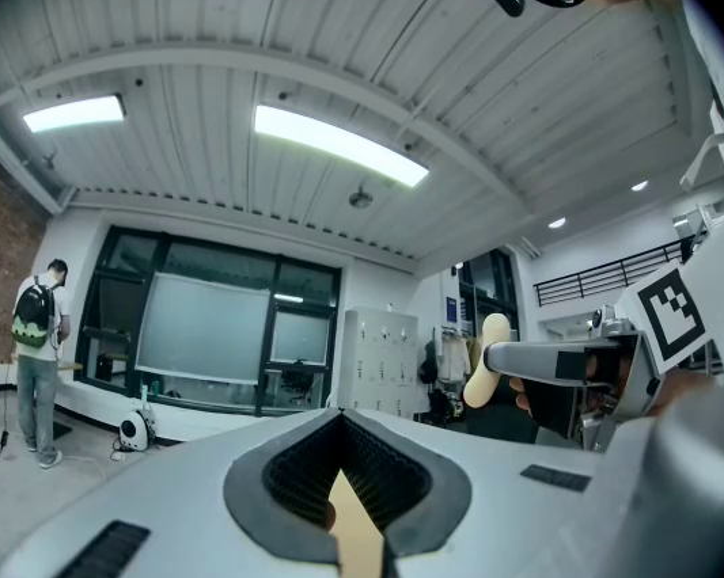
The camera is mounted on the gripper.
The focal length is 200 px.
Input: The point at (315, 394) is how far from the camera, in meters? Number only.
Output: 2.536
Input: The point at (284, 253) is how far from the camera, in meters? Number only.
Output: 2.730
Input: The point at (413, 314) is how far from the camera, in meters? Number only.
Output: 3.183
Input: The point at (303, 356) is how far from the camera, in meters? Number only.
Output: 2.559
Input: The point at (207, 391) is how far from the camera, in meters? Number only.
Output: 1.891
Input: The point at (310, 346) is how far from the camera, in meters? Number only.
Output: 2.638
